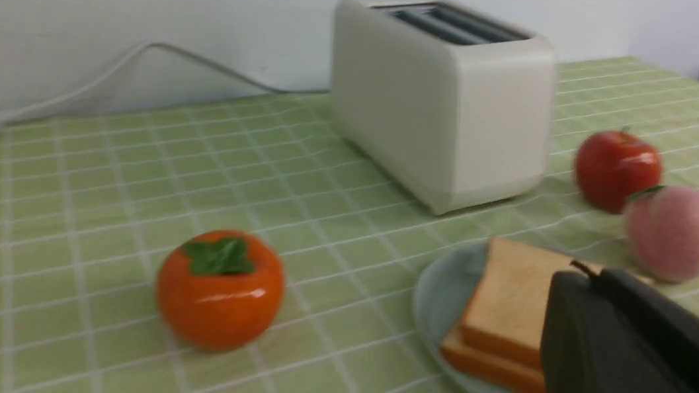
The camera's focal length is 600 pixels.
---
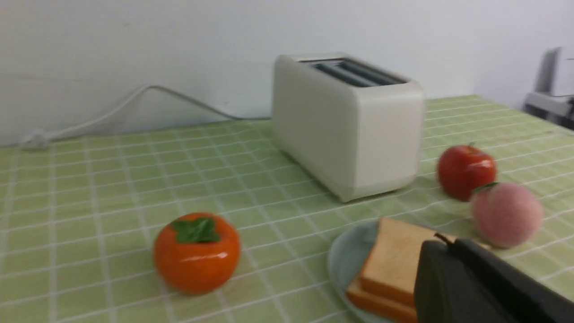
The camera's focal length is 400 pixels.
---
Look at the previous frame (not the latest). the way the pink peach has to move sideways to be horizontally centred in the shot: left.
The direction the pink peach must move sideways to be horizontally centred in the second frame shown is left.
